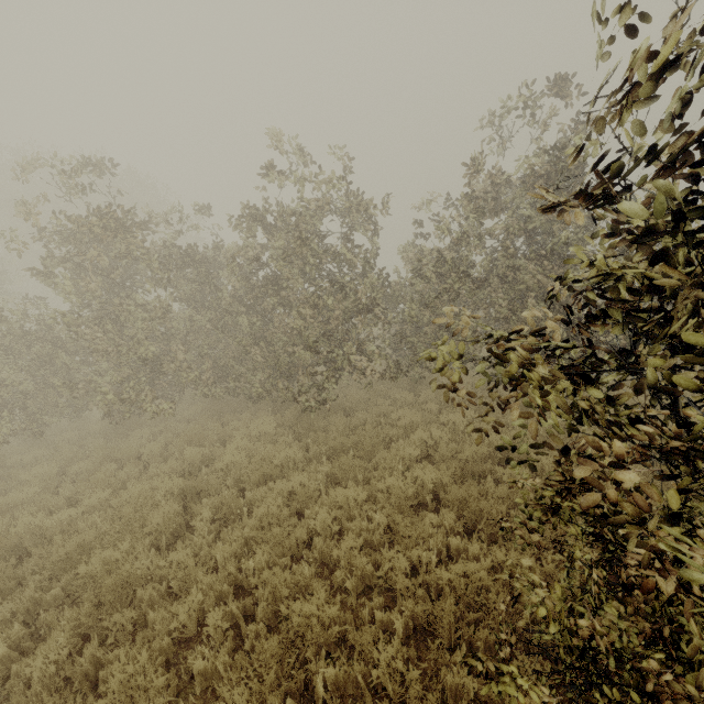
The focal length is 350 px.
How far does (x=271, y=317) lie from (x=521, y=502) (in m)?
9.03

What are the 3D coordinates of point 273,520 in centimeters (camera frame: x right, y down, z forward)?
(-129, 276, 576)

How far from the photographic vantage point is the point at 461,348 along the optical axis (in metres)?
2.38

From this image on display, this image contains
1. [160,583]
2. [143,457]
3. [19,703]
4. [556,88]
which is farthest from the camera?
[143,457]

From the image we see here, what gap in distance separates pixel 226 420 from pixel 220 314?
3.33m

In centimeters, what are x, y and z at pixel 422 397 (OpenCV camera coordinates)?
(203, 131, 1009)

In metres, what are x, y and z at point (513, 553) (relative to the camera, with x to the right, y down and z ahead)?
(1.88, 2.36, 4.11)

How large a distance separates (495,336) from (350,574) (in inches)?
171

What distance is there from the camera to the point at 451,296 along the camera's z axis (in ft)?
28.3

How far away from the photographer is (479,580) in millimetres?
4383

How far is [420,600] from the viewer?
4.23m

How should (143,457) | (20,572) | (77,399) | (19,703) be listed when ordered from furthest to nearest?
(77,399) → (143,457) → (20,572) → (19,703)

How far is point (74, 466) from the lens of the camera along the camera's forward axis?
8.70 meters

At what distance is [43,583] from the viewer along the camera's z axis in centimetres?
530

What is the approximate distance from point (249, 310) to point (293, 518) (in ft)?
22.0

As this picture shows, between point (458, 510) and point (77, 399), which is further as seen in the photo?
point (77, 399)

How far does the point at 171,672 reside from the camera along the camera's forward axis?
376cm

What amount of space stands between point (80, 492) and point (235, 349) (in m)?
5.13

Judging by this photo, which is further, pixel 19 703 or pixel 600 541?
pixel 19 703

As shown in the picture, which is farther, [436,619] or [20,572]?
[20,572]

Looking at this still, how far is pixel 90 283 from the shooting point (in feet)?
28.3

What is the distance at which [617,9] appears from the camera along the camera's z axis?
157 centimetres

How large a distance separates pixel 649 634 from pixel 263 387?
33.5 feet
